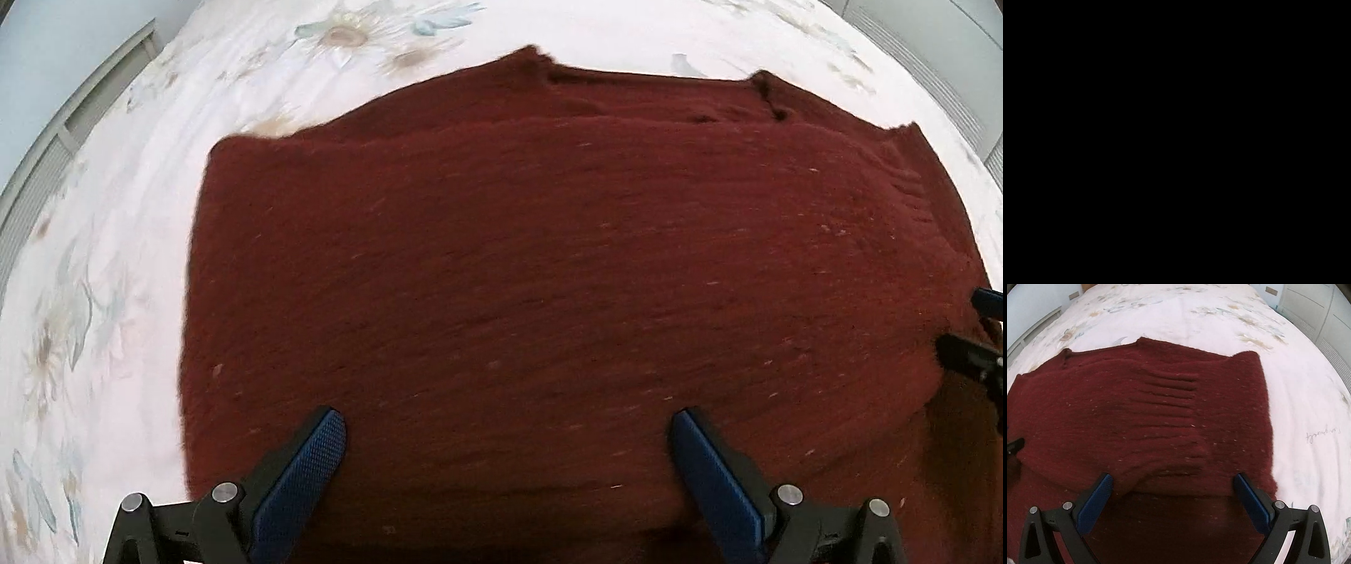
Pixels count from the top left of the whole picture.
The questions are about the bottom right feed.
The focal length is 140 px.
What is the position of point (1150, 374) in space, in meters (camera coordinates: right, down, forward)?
(-0.031, -0.055, 0.150)

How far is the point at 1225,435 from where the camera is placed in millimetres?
118

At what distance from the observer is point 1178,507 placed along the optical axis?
98 mm

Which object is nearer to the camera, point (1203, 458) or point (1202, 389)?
point (1203, 458)

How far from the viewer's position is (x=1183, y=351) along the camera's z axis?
0.183 m

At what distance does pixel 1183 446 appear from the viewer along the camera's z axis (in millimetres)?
114

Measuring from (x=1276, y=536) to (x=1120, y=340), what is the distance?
0.318 m

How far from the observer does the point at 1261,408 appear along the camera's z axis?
0.126m

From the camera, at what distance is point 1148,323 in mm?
266

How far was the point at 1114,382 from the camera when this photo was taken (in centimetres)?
14.8

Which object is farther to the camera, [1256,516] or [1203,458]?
[1203,458]

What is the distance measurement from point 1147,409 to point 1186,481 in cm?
7.4

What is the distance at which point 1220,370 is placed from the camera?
15.4 cm

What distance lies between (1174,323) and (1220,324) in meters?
0.105

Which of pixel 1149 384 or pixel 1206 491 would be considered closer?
pixel 1206 491

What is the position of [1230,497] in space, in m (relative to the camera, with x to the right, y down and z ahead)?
(0.042, 0.058, 0.100)

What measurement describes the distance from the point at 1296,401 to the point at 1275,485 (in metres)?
0.141
